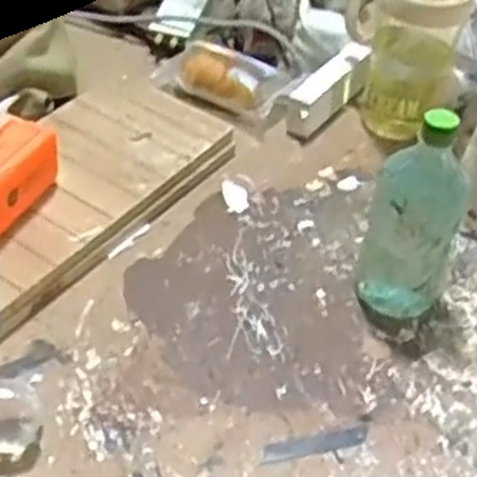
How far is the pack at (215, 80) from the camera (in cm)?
108.4
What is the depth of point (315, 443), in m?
0.72
